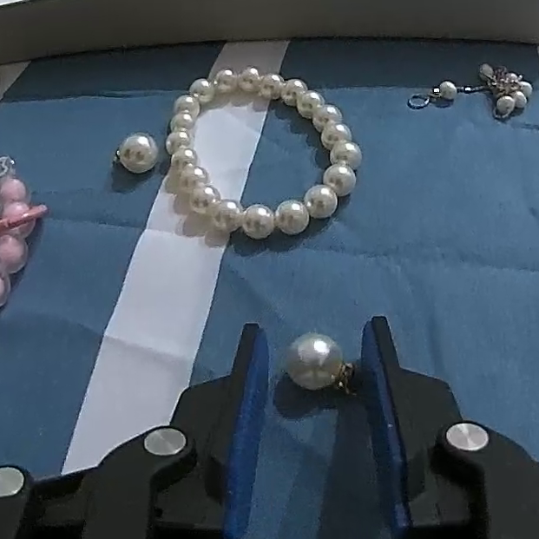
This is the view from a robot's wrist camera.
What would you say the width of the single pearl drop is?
0.013 meters
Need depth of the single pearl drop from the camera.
0.118 meters
